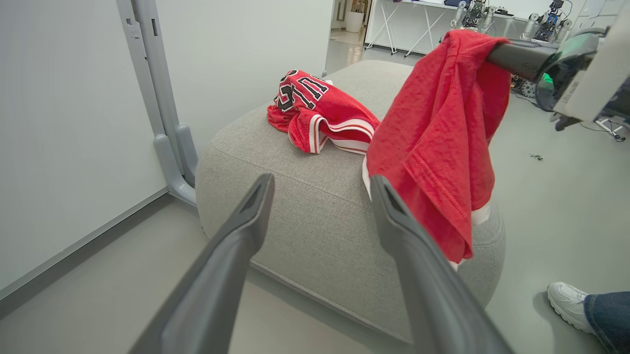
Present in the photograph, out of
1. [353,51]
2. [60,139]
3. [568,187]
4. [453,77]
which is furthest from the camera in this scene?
[353,51]

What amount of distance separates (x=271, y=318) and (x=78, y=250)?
20.04 inches

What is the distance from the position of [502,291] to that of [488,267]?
0.435 metres

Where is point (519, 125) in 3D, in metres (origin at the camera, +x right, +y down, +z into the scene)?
(1.418, -0.304, 1.628)

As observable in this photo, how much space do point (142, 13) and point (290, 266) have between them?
60.4cm

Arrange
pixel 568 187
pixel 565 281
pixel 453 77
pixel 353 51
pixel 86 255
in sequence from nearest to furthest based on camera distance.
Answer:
pixel 453 77
pixel 86 255
pixel 565 281
pixel 568 187
pixel 353 51

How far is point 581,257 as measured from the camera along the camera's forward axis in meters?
0.723

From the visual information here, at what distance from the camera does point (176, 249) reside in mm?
610

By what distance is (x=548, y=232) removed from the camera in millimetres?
804

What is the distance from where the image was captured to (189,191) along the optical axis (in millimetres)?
685

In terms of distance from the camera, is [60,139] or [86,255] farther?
[86,255]

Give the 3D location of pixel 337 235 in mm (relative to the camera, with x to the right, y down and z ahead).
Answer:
(33, 97, 355)

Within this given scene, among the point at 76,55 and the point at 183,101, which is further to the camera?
the point at 183,101

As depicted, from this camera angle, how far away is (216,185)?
433mm

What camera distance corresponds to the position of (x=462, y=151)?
0.210 metres

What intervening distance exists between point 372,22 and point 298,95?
12.492 ft

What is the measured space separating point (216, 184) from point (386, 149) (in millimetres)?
308

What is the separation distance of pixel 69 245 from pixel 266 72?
77.5cm

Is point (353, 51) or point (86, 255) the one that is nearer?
point (86, 255)

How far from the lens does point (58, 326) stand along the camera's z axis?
432 mm

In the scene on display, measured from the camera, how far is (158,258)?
58.2 cm

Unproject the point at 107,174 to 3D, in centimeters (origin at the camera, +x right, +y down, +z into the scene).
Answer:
(-47.3, 1.2, 53.0)

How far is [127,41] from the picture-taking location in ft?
1.587
